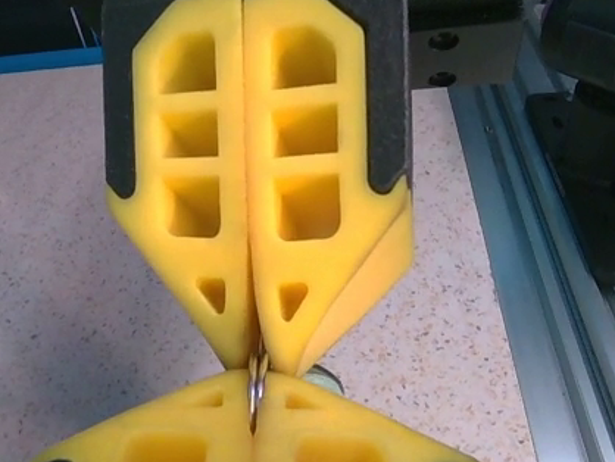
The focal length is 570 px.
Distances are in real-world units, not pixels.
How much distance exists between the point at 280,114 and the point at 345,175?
0.014 meters

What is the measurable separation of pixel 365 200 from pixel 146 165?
3.6 centimetres

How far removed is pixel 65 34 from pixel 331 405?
75.1 cm

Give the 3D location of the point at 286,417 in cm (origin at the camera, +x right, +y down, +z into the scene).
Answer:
(-0.3, 2.4, 7.7)

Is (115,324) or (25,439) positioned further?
(115,324)

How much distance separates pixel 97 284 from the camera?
0.388 m

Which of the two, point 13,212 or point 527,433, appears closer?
point 527,433

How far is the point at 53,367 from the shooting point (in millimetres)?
341

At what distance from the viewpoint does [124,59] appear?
0.308ft

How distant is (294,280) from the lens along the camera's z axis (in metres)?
0.090

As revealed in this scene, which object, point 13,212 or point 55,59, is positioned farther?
point 55,59

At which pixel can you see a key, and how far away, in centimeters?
(256, 384), 8.5 centimeters

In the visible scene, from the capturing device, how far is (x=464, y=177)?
431mm

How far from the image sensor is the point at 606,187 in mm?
394

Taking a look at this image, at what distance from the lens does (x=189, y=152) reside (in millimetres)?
100

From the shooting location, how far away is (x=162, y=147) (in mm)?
94

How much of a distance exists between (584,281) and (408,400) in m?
0.133

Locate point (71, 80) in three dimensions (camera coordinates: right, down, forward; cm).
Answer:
(-27.1, -17.3, 62.5)
